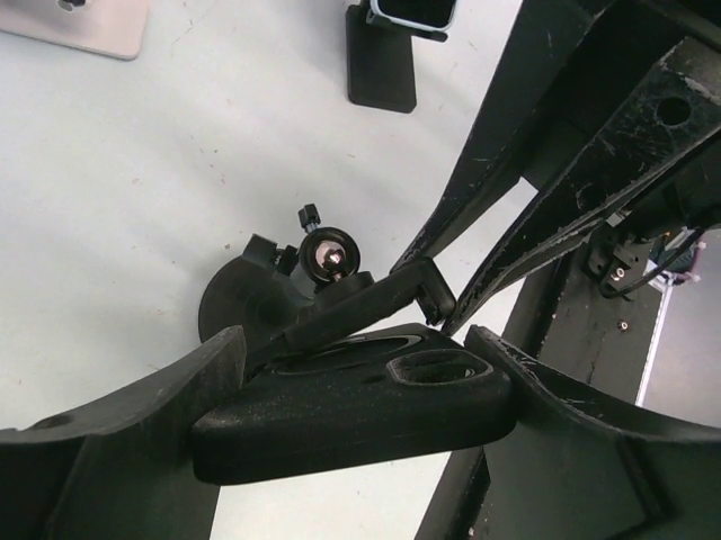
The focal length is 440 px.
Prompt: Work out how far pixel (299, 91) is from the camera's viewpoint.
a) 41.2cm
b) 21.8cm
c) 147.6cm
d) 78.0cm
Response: a

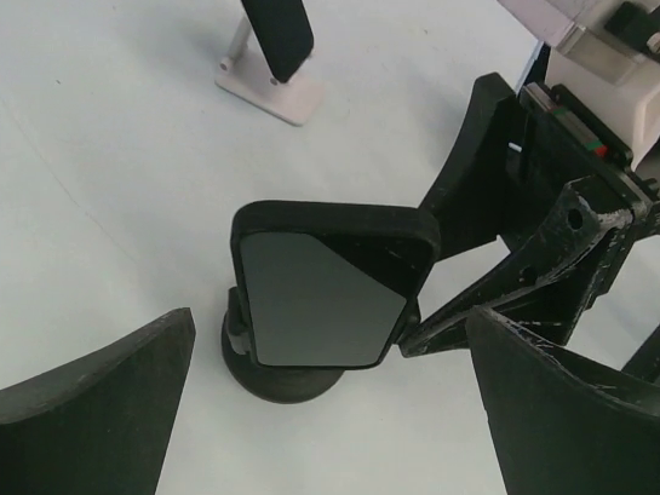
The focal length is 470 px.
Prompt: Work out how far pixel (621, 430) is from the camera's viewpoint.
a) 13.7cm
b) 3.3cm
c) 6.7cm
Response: c

